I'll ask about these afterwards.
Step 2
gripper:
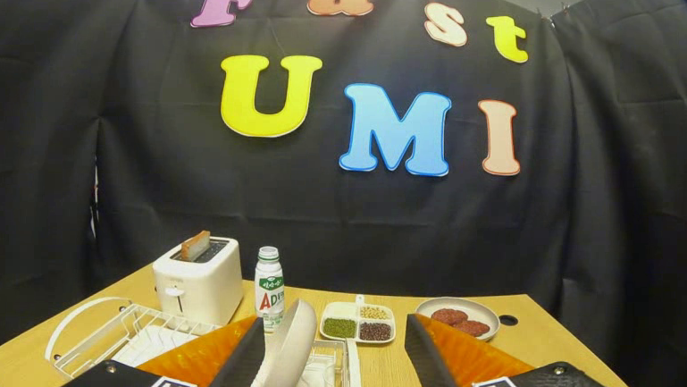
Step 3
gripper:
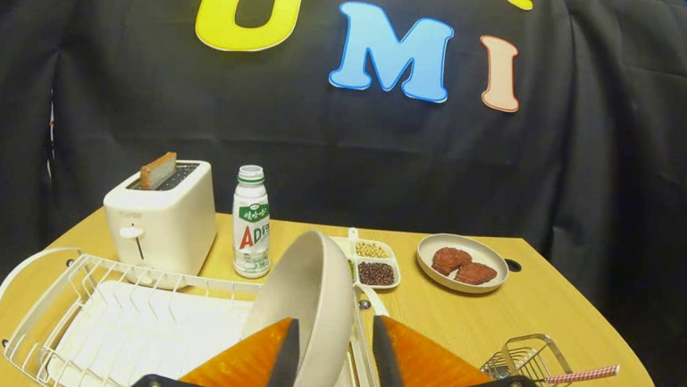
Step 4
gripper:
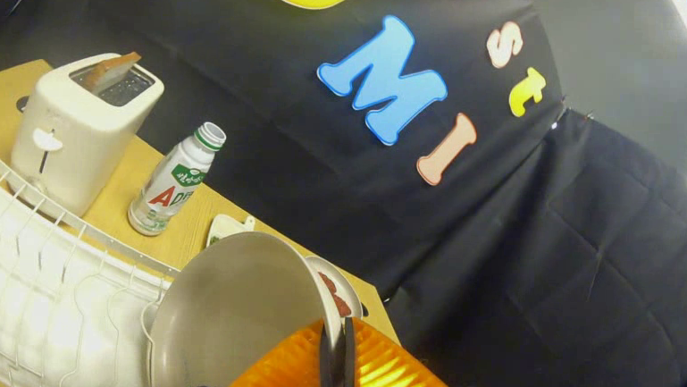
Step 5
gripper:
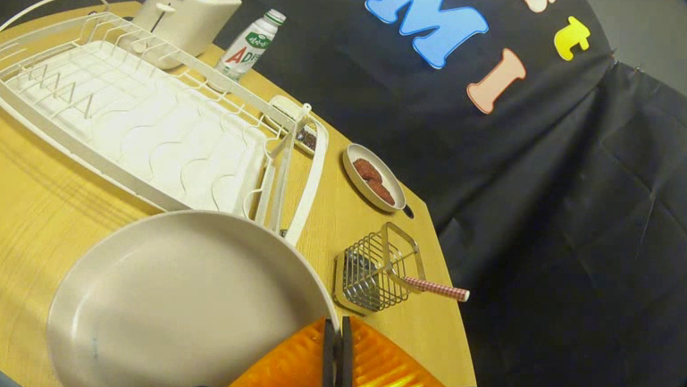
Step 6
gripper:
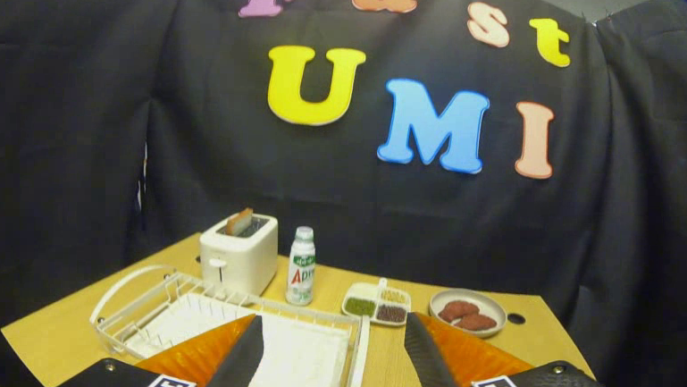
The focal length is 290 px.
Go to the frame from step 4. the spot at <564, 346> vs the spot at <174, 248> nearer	The spot at <174, 248>
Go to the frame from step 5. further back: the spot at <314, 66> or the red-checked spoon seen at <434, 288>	The spot at <314, 66>
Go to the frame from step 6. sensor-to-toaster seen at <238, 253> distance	50 cm
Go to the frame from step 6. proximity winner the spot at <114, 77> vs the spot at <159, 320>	The spot at <159, 320>
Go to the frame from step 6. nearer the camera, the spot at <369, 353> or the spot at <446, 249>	The spot at <369, 353>
